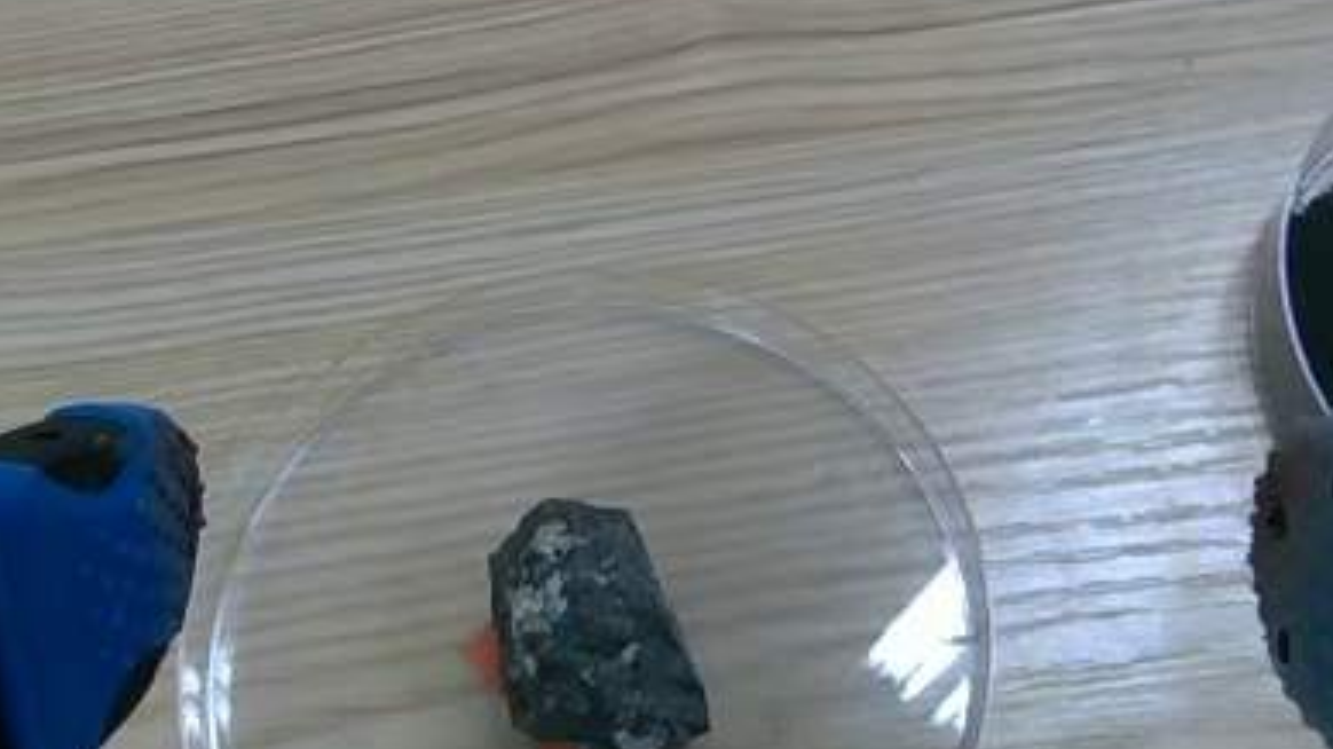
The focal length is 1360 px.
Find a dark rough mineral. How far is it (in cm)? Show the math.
Pixel: (599, 668)
Endpoints: (503, 669), (667, 607)
Apparent span = √((667 − 503)² + (669 − 607)²) = 175 px
True span ≈ 1.9 cm
Distance from the camera = focal length × true span / apparent span = 1360 × 1.9 / 175 = 14.8 cm
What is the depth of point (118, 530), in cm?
9.9
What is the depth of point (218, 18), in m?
0.210
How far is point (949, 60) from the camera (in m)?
0.190
